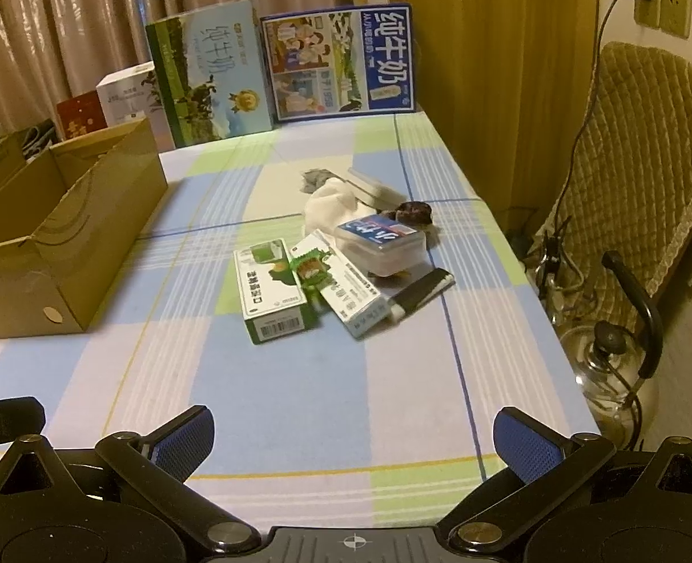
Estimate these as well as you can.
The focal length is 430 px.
depth excess of the point at (164, 27) over the point at (459, 264)	199 mm
